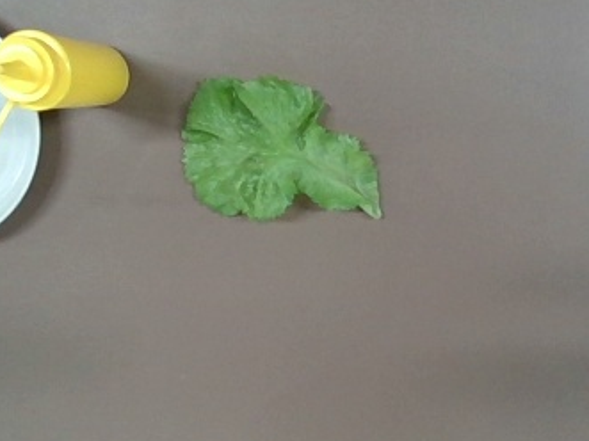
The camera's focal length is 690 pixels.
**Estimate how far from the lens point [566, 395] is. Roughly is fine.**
0.58 m.

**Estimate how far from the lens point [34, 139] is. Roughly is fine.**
0.54 m.

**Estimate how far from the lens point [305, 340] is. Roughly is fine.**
0.59 m.

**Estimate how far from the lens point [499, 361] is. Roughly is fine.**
0.58 m.

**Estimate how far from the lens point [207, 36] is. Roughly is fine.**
0.55 m.

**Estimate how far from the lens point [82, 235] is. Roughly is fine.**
0.58 m.

